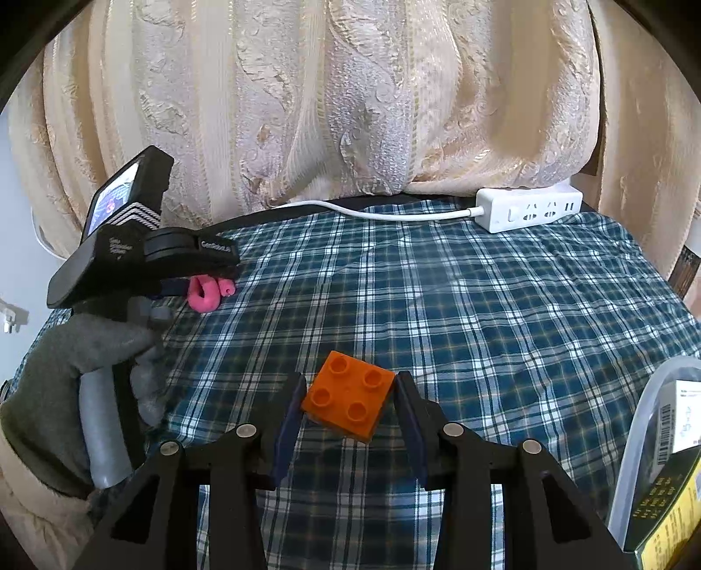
is the spot at 334,326 closer than 0.45 m to the camera yes
Say whether the spot at 578,254 sits closer to the lens than the orange studded plastic brick seen at 348,401 does. no
How far back from the lens is the spot at 446,469 (metres)? Approximately 0.061 m.
